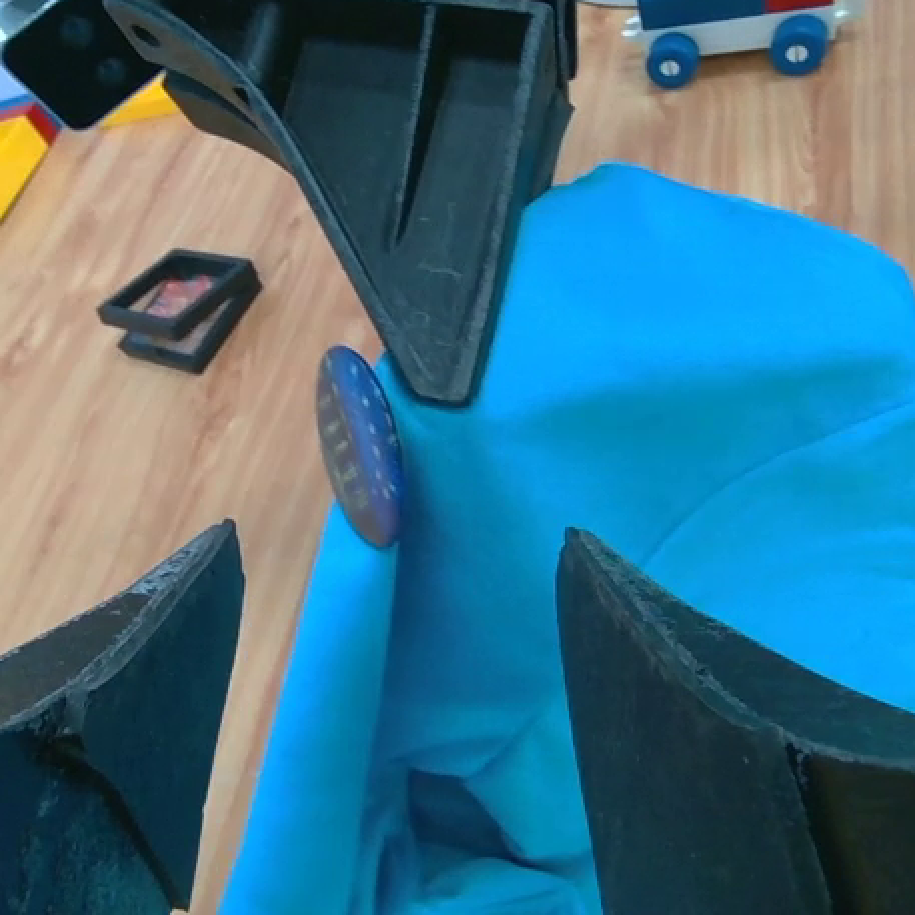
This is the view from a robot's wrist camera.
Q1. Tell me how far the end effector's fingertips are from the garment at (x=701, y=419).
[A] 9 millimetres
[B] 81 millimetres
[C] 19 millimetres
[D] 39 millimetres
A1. B

